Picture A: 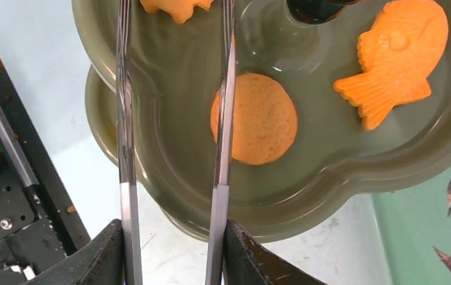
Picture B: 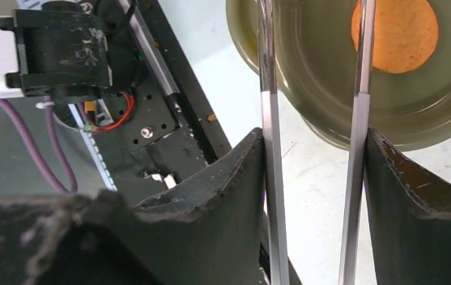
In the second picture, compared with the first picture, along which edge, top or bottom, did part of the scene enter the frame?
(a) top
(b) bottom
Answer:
b
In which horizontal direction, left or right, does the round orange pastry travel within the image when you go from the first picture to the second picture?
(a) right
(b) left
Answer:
a
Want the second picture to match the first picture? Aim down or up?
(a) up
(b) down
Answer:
a
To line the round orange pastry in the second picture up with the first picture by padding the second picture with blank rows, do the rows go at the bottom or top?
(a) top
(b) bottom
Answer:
a
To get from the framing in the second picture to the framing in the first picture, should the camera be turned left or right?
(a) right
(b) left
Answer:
a
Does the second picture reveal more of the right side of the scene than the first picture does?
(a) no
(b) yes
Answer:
a
